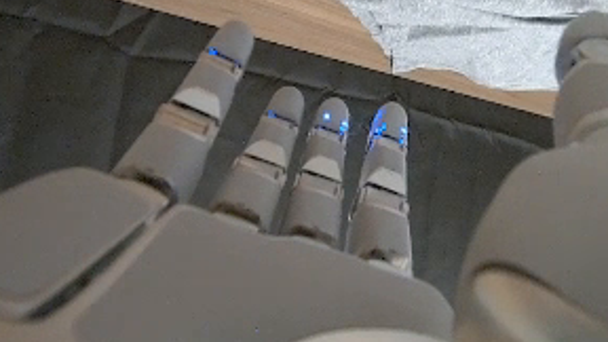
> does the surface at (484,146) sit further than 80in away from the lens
no
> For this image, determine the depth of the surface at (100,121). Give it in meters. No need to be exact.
It's about 0.64m away.
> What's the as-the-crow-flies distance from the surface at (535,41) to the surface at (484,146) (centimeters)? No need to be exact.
Close to 41cm.
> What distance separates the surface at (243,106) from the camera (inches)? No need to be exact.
27in or so.
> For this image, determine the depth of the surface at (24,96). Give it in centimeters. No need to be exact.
61cm from the camera.
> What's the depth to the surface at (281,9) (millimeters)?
It's 554mm away.
